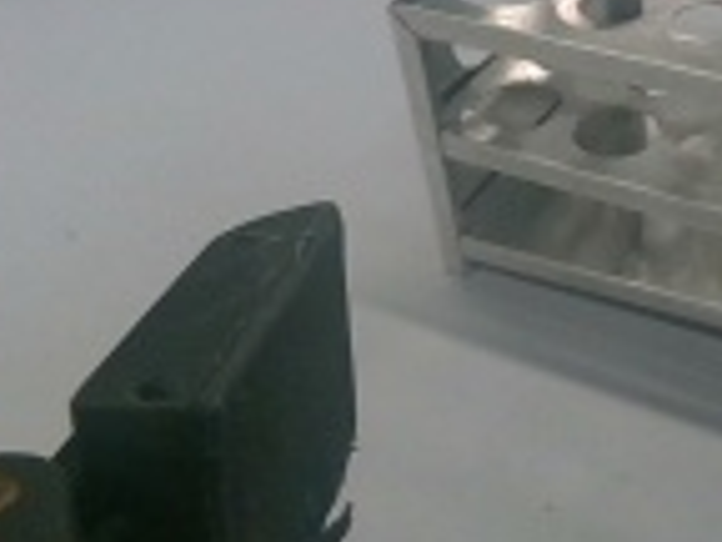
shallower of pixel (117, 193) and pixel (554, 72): Pixel (554, 72).
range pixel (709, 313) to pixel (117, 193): 6.7 in.
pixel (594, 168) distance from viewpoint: 8.5 in.
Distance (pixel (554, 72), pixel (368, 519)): 3.8 in.
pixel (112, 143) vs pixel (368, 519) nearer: Pixel (368, 519).
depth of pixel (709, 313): 8.7 in.
